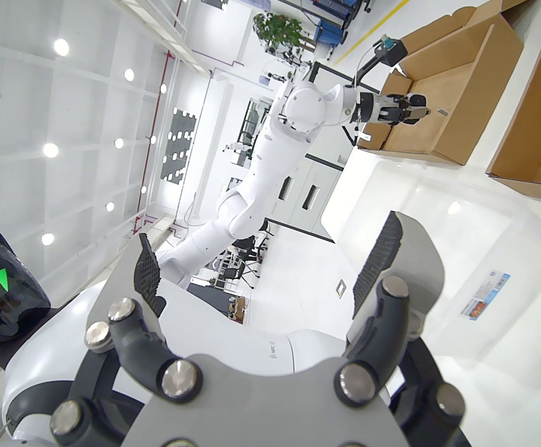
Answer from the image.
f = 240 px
Please tell me the depth of the spot at pixel (x=60, y=86) as seen from the camera. Give it in m. No need to be exact. Number only.
3.0
Find out if the spot at pixel (x=94, y=142) is farther than 1.6 m from the camera
Yes.
Given the spot at pixel (x=127, y=156) and the spot at pixel (x=47, y=243), return the one farther from the camera.
spot at pixel (x=127, y=156)
What depth would a depth sensor at the camera report for the spot at pixel (x=18, y=313)? Give it in m. No need to be exact. Number only.
0.4
What depth does the camera see the spot at pixel (x=80, y=50) at? Give it in m. No need to be exact. Number only.
3.1
What depth does the camera see the spot at pixel (x=290, y=318) at? Give it in m. No need to be exact. Number only.
2.8
What's the straight distance from the spot at pixel (x=80, y=50) over to the spot at pixel (x=47, y=243)? Give it in m. No need to be exact. Number only.
3.0
